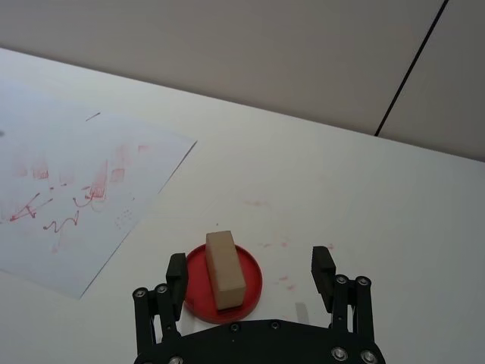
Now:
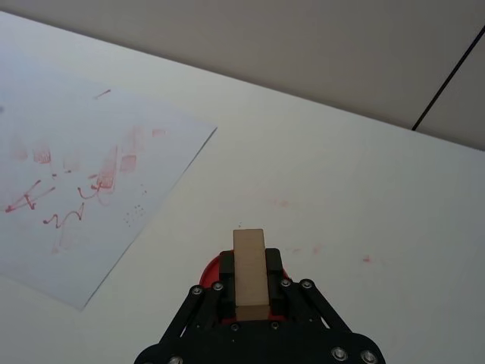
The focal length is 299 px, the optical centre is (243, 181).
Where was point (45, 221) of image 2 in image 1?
[44, 227]
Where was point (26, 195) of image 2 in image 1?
[27, 206]
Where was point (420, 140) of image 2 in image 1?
[380, 144]
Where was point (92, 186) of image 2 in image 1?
[85, 196]
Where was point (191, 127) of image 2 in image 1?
[173, 142]
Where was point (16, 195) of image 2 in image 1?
[18, 206]
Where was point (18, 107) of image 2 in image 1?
[17, 131]
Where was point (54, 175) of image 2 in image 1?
[51, 188]
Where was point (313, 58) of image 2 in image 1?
[280, 77]
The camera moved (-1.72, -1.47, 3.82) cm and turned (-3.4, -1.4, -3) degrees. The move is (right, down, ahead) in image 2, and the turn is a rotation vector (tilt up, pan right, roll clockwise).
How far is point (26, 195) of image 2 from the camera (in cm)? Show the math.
Same point in image 1: (27, 206)
Lens distortion: small
With the camera's turn undone = (27, 206) rotated by (3.4, 1.4, 3) degrees = (38, 177)
Shift in y = 177 - 195 = -18 px
Pixels from centre = 177 - 181 = -4 px
Depth = (focal length · move down - pixels from centre · move ahead) / shift = (299 · (-1.47) - (-4) · 3.82) / (-18) = (-439.53 - (-15.28)) / (-18) = -424.25 / (-18) = 23.6 cm
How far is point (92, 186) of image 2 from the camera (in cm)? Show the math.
Same point in image 1: (85, 196)
Lens distortion: small
With the camera's turn undone = (85, 196) rotated by (3.4, 1.4, 3) degrees = (94, 170)
Shift in y = 170 - 186 = -16 px
Pixels from centre = 170 - 181 = -11 px
Depth = (focal length · move down - pixels from centre · move ahead) / shift = (299 · (-1.47) - (-11) · 3.82) / (-16) = (-439.53 - (-42.02)) / (-16) = -397.51 / (-16) = 24.8 cm
